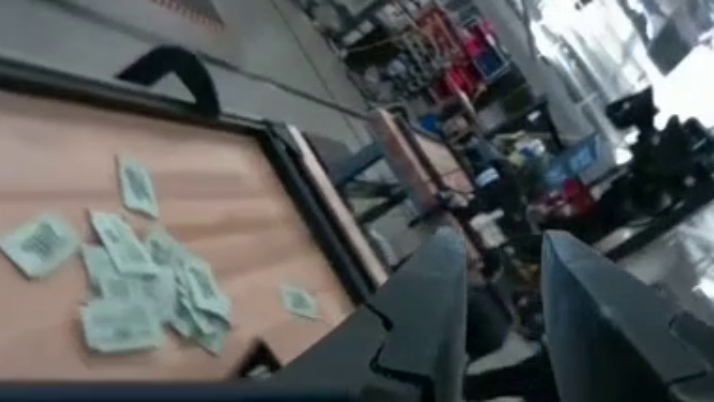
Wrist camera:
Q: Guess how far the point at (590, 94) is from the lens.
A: ~4439 millimetres
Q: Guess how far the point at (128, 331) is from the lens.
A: ~451 millimetres
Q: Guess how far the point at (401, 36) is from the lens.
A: ~4656 millimetres
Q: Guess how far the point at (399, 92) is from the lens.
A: ~4768 millimetres
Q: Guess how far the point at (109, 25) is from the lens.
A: ~2728 millimetres
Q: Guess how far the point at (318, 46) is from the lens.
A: ~5029 millimetres
